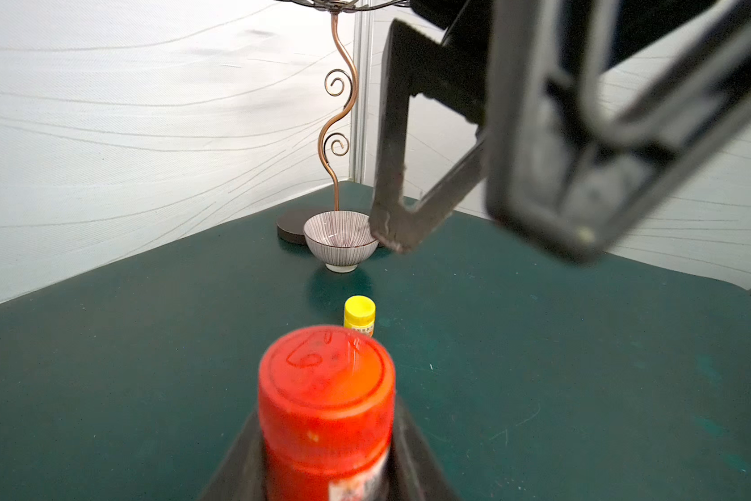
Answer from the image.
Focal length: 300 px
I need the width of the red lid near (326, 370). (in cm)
3.2 centimetres
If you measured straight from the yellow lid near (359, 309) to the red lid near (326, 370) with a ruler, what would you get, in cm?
24.2 centimetres
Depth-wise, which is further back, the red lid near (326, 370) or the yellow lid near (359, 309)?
The yellow lid
